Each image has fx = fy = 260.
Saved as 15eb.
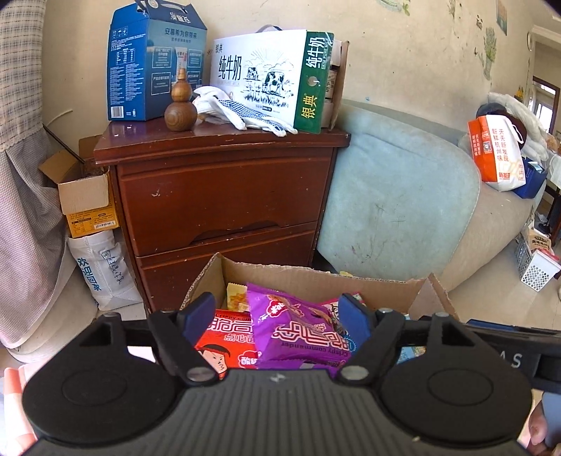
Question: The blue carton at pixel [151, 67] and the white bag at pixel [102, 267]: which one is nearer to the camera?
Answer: the blue carton

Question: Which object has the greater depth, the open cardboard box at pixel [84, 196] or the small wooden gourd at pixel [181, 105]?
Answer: the open cardboard box

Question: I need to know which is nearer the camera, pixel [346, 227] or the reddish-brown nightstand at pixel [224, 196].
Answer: the reddish-brown nightstand at pixel [224, 196]

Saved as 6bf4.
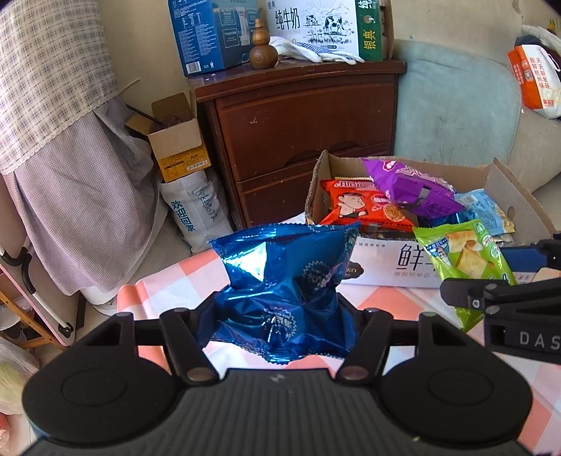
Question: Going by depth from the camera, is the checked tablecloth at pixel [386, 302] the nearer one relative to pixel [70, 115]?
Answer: yes

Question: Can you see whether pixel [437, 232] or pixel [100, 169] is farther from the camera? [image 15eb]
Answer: pixel [100, 169]

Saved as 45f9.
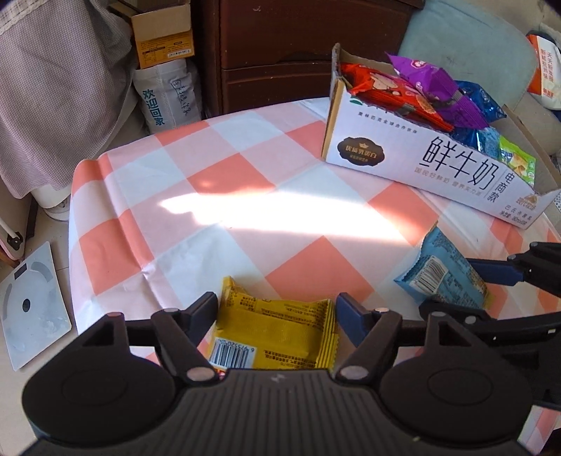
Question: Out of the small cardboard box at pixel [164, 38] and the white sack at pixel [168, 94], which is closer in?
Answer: the small cardboard box

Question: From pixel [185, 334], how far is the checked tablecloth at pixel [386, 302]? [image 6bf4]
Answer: 8.7 inches

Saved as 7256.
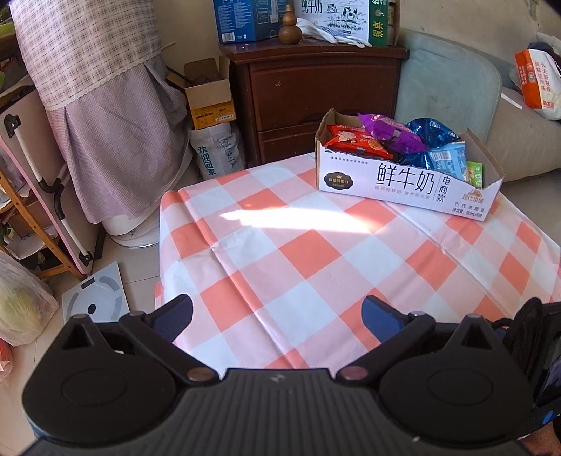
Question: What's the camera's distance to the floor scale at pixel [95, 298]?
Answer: 24.5 inches

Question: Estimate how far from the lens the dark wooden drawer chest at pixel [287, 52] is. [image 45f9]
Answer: 16.5 inches

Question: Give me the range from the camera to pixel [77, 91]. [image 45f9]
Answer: 12.6 inches

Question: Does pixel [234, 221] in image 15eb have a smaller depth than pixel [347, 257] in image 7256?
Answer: no

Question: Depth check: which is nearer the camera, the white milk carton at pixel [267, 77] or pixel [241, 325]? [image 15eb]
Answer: pixel [241, 325]

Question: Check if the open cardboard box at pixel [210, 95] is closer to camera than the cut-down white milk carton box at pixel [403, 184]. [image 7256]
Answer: no

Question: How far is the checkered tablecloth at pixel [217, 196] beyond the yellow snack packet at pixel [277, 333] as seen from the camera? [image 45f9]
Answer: 2.9 inches

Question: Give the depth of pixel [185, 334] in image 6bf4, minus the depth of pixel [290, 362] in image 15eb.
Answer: -3.3 inches

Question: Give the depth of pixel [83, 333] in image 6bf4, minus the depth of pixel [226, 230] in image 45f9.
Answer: 16.1 inches

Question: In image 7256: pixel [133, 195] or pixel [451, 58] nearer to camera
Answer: pixel [451, 58]

